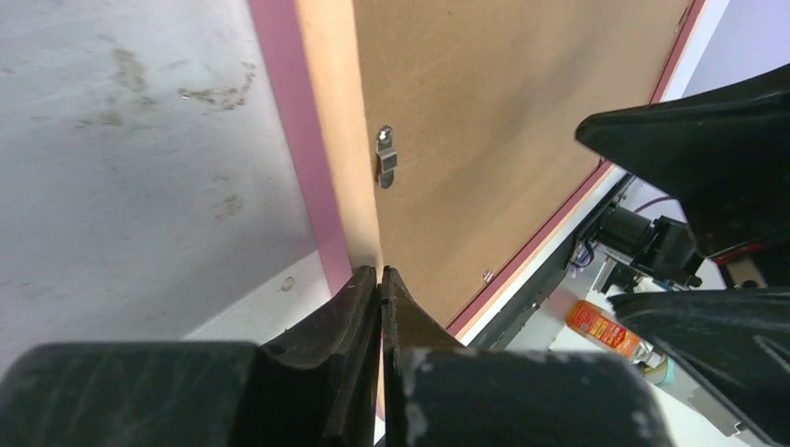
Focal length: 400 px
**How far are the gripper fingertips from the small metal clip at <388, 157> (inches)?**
1.7 in.

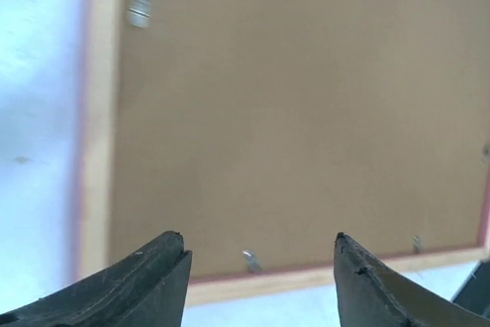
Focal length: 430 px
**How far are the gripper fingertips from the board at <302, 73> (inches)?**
8.2 in.

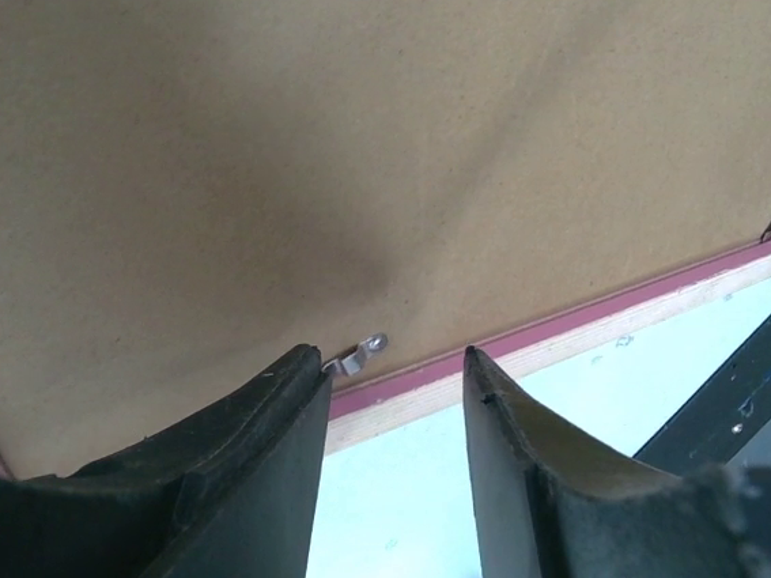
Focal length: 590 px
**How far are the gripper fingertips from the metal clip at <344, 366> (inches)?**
1.2 in.

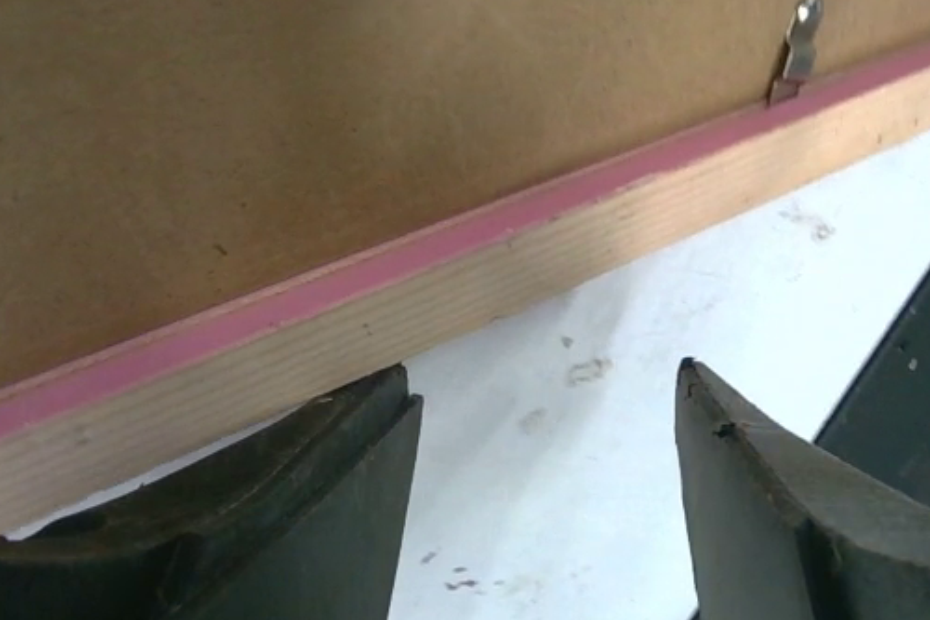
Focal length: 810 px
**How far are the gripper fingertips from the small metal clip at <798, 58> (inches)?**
3.2 in.

